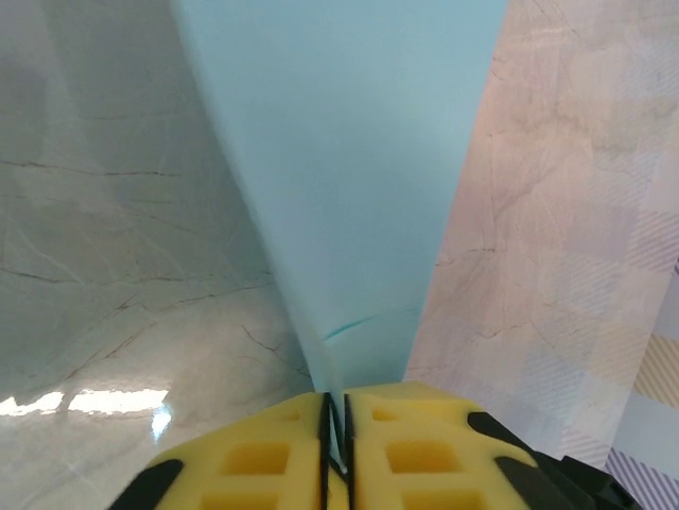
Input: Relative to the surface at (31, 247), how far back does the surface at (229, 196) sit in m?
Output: 0.026 m
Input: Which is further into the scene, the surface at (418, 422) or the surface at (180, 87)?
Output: the surface at (180, 87)
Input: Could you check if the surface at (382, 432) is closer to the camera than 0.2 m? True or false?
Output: true
